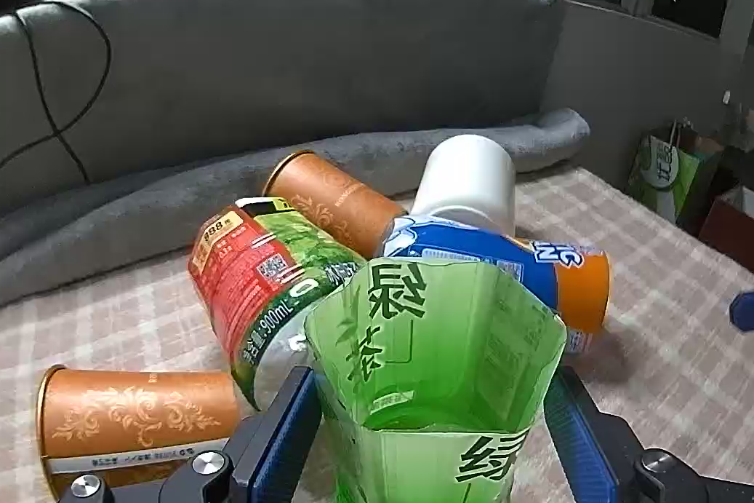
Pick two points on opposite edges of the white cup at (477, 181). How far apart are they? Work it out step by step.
True size ≈ 6.2 cm
Edge pixels: (425, 170), (514, 190)
Size in the image = sqrt((514 - 425)^2 + (190 - 170)^2) = 91 px
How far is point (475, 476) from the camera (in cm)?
8.8
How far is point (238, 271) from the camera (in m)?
0.176
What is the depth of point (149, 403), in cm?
13.4
